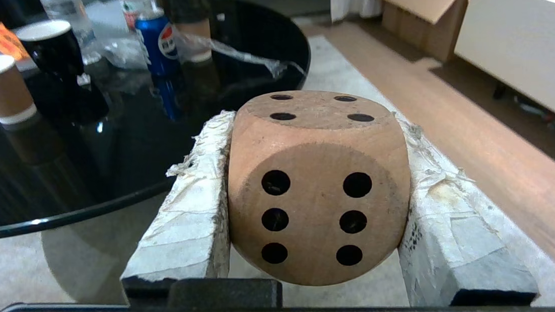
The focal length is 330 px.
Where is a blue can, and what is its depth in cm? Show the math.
Location: (153, 28)
Edge pixels: (148, 10), (167, 74)
Size in the image = √((167 − 148)² + (74 − 10)²) = 67 px
True size ≈ 12.0 cm
Depth = focal length × true size / size in the image = 330 × 12.0 / 67 = 59.1 cm
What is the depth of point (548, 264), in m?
0.764
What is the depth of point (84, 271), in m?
0.801
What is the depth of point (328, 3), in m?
2.199
